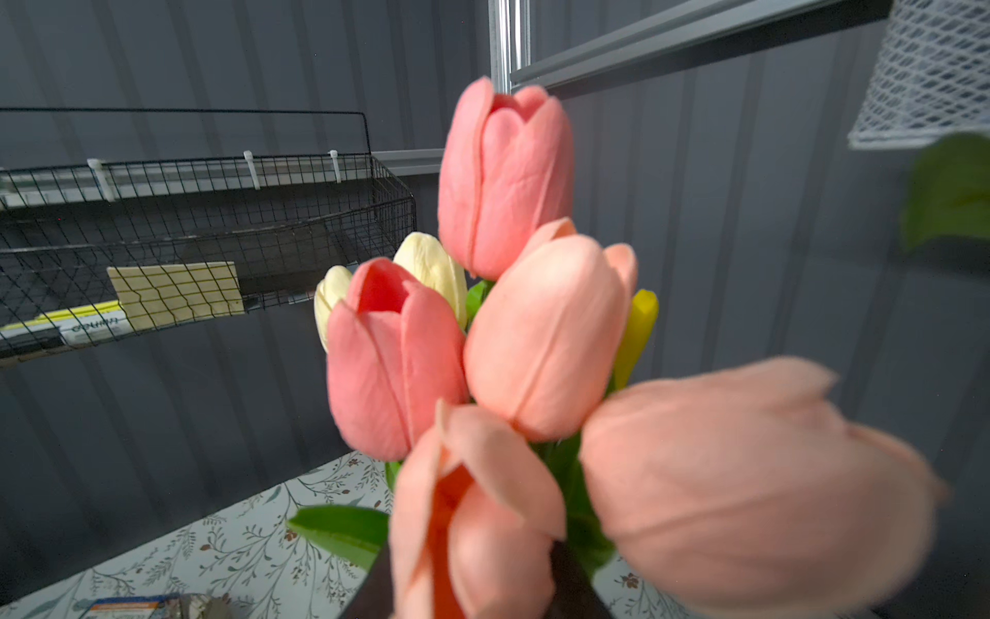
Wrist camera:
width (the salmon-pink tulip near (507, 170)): 3 centimetres
